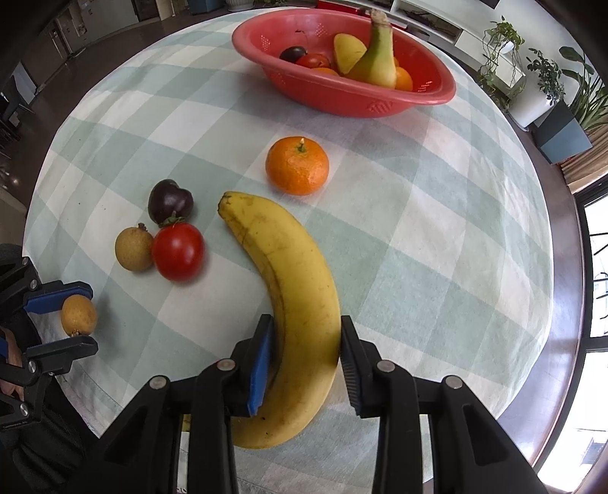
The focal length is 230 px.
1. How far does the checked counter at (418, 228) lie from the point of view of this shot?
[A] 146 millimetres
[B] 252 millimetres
[A]
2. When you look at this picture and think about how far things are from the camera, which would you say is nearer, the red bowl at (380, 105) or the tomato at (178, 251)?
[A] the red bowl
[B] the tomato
[B]
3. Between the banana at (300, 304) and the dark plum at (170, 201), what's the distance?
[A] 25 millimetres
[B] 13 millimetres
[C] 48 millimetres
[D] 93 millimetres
[D]
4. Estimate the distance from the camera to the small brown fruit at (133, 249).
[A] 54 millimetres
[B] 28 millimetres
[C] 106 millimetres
[C]
